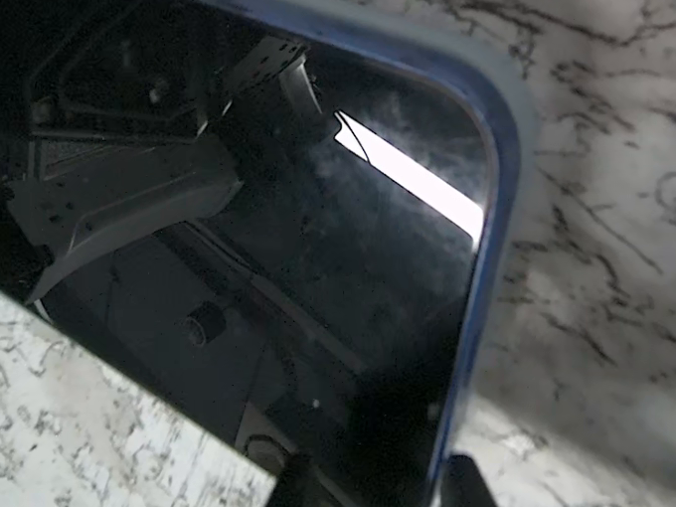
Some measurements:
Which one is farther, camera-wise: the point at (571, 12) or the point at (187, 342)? The point at (187, 342)
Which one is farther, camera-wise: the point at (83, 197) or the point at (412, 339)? The point at (83, 197)
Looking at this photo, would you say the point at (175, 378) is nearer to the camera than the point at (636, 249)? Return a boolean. False
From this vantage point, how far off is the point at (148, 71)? About 11.0 cm
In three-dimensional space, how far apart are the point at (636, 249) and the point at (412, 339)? About 3.5 cm
